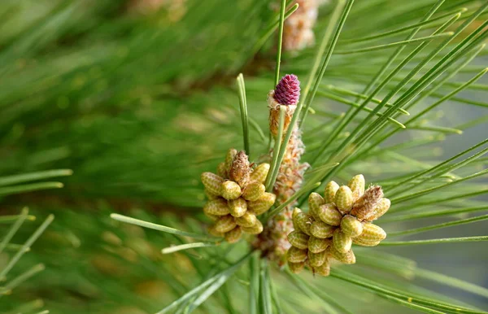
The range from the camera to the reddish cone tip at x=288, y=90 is 10.0 in.
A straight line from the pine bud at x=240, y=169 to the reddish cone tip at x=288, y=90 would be 1.4 in long.
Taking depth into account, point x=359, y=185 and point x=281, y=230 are 1.9 in apart.
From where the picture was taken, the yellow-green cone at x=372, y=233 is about 10.3 in away.
